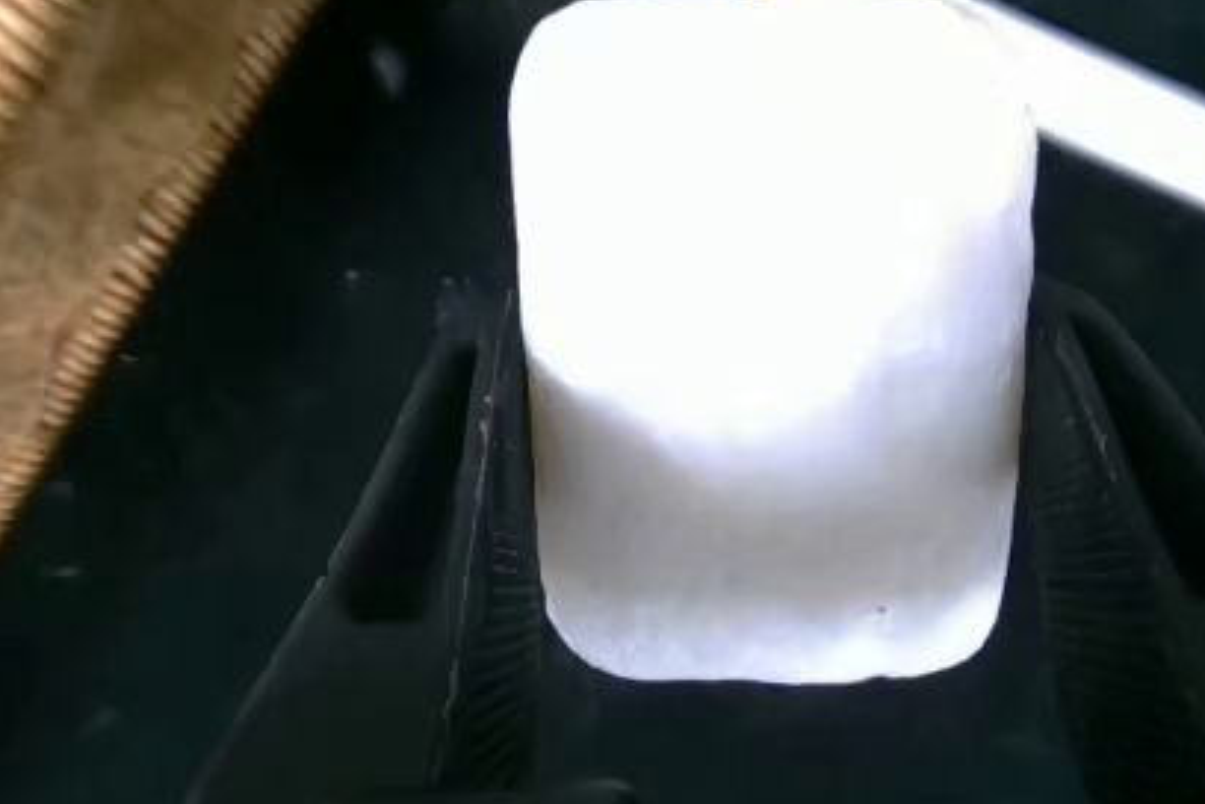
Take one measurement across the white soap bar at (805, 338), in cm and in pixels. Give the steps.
True span: about 5.5 cm
Edges: (527, 338), (1023, 338)
Span in the image = 1023 - 527 = 496 px
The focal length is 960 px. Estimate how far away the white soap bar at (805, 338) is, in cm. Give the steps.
Depth = focal length * true span / span in the image = 960 * 5.5 / 496 = 10.6 cm
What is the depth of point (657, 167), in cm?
9.9
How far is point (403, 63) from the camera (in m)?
0.171
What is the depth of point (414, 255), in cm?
17.7
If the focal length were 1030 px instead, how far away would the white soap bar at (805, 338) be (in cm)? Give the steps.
Depth = focal length * true span / span in the image = 1030 * 5.5 / 496 = 11.4 cm
